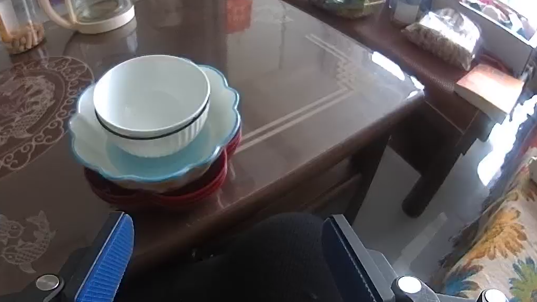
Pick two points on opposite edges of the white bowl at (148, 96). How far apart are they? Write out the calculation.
True size ≈ 11.3 cm
Edges: (93, 97), (209, 97)
Apparent size = 209 − 93 = 116 px
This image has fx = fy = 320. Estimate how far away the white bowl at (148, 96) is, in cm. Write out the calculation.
Distance from the camera = focal length × true size / apparent size = 320 × 11.3 / 116 = 31.2 cm
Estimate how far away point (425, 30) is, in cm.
69.1
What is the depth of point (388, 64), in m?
0.540
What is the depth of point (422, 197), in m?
0.794
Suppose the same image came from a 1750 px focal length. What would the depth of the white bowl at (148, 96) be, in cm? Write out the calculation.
Distance from the camera = focal length × true size / apparent size = 1750 × 11.3 / 116 = 170.5 cm
